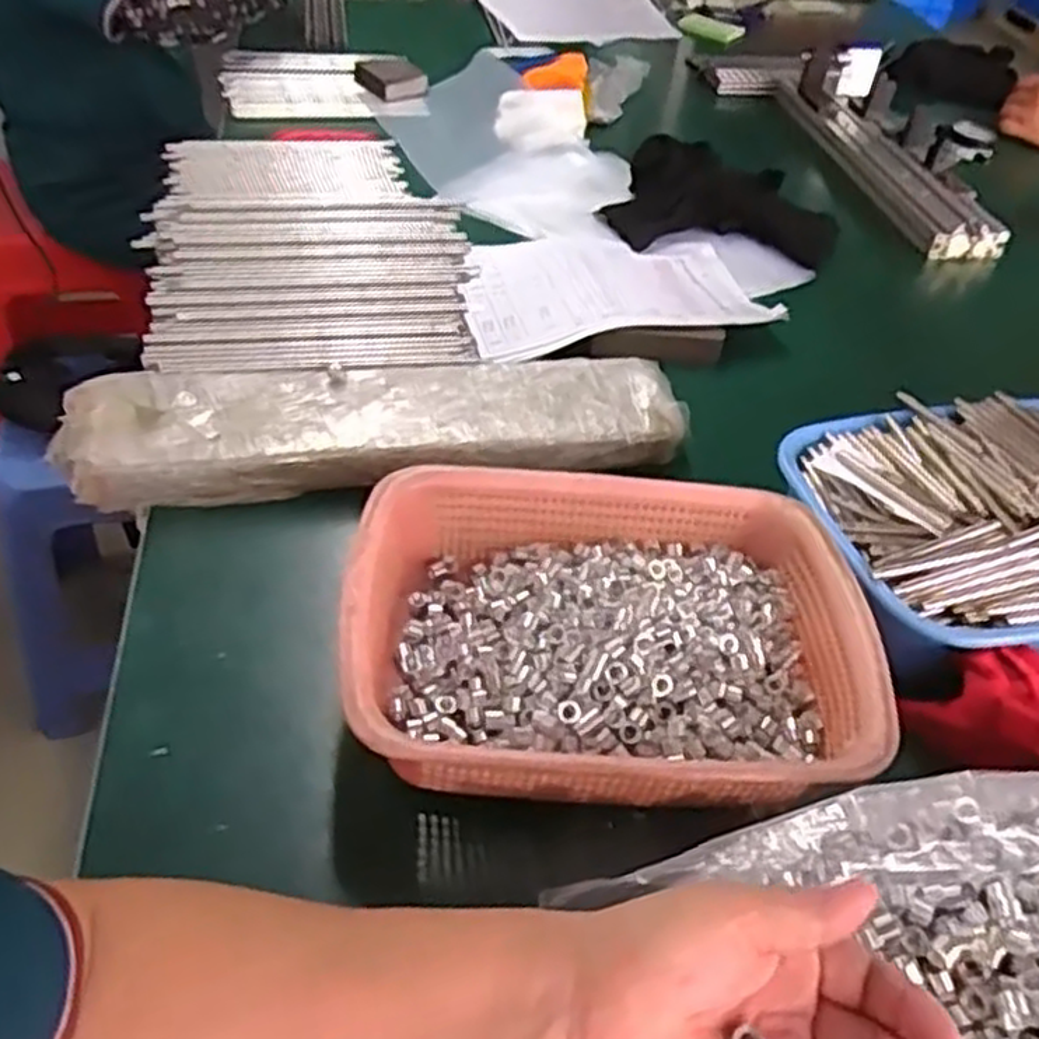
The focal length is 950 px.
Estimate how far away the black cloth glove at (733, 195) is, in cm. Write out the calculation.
Edge pixels: (600, 213), (836, 241)
True size ≈ 26.7 cm
Apparent size = √((836 - 600)² + (241 - 213)²) = 238 px
Depth = focal length × true size / apparent size = 950 × 26.7 / 238 = 106.6 cm
